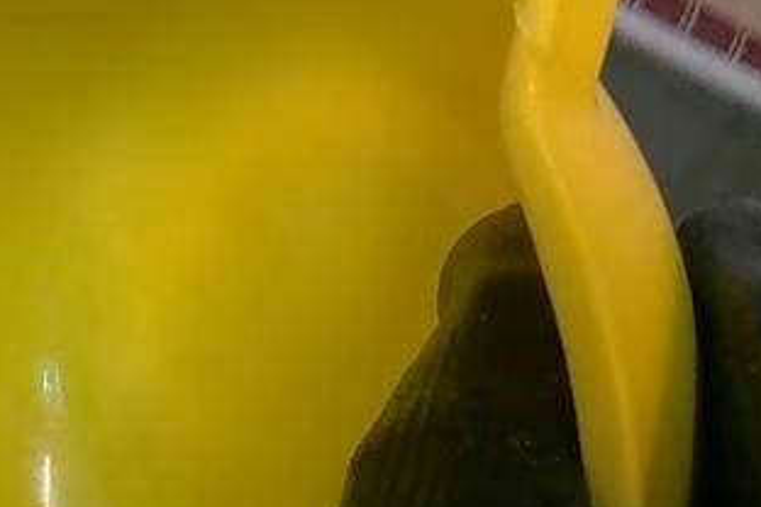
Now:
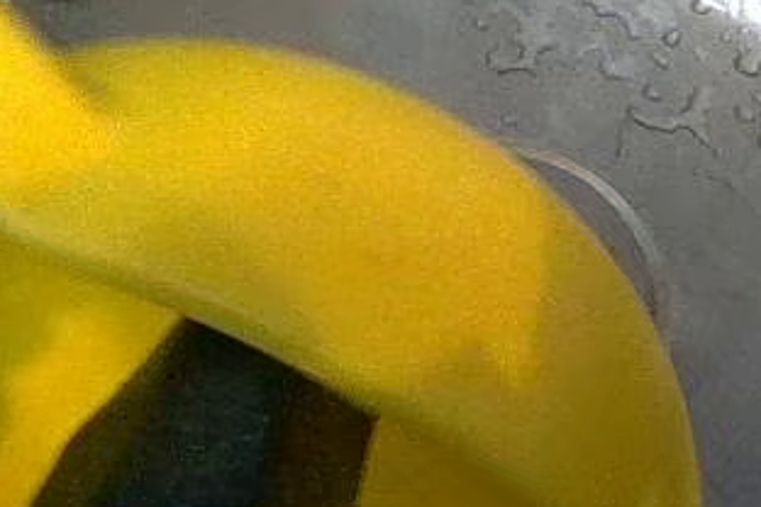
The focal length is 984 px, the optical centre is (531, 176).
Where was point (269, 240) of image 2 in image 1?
moved
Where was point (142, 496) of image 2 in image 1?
on the gripper
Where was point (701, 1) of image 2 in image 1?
hidden
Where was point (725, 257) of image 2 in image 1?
hidden
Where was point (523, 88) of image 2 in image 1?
hidden
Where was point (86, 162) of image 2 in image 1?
moved
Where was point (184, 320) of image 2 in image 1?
on the gripper
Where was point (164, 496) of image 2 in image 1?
on the gripper
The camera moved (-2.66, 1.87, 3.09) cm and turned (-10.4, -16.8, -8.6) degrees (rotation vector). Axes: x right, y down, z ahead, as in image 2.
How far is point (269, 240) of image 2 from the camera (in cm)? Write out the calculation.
In image 1: it moved, so can't triangulate
Estimated depth ≈ 7.5 cm
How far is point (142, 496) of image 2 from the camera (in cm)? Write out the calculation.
In image 1: it moves with the camera, so can't triangulate
Estimated depth ≈ 6.0 cm
